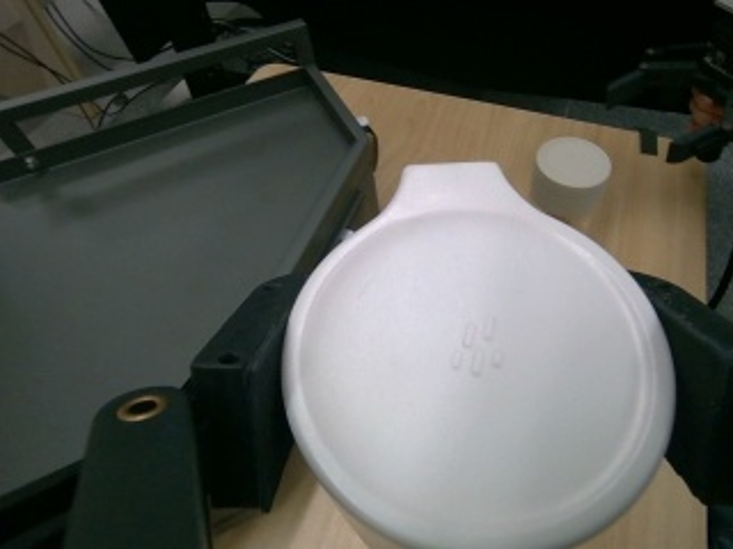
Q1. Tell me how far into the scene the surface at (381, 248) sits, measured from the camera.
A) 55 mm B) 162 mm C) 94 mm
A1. C

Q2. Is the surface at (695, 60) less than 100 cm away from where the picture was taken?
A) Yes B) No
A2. A

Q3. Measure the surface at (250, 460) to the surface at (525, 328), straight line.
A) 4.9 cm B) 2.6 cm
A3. A

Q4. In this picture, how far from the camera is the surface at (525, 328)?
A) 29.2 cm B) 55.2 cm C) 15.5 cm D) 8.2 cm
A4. D

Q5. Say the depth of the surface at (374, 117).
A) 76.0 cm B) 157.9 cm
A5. A

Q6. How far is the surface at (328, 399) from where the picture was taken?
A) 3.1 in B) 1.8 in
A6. A

